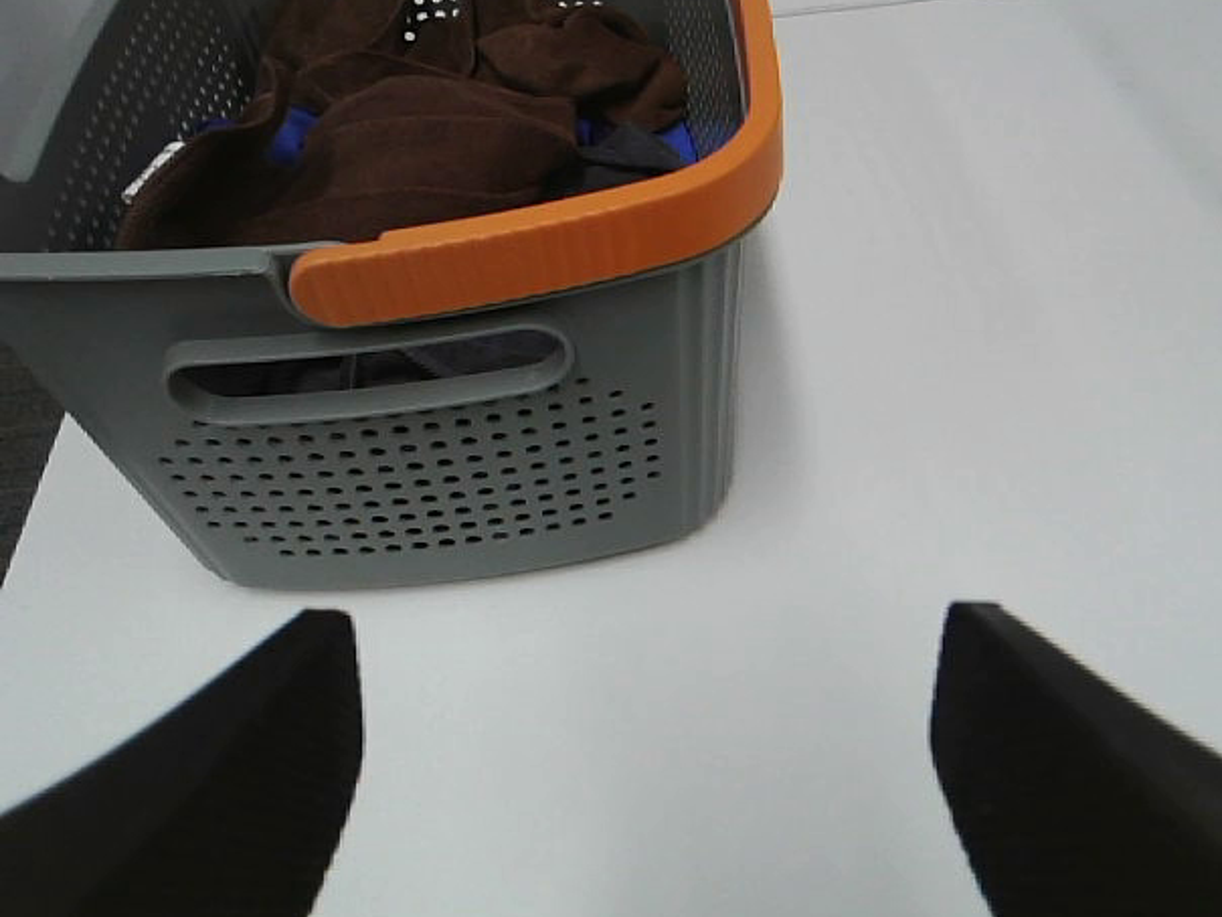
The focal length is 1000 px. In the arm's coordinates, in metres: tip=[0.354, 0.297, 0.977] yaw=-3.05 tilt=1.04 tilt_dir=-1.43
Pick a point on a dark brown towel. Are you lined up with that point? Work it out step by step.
Dark brown towel: at (435, 126)
Going straight down, the gripper lands: below the picture
Gap right in the picture: about -0.093 m
Gap up in the picture: about 0.296 m
Picture right, in the arm's axes = (cos(yaw), sin(yaw)) = (cos(-3.05), sin(-3.05)) = (-0.996, -0.091)
Picture up, in the arm's axes = (-sin(yaw), cos(yaw)) = (0.091, -0.996)
Move = gap right * picture right + gap up * picture up = -0.093 * (-0.996, -0.091) + 0.296 * (0.091, -0.996) = (0.120, -0.286) m
New position = tip + move = (0.354, 0.297) + (0.120, -0.286) = (0.474, 0.011) m
Length of the move = sqrt(0.120^2 + (-0.286)^2) = 0.310 m
Lined up (within 0.02 m)? 0.310 >= 0.02, so no
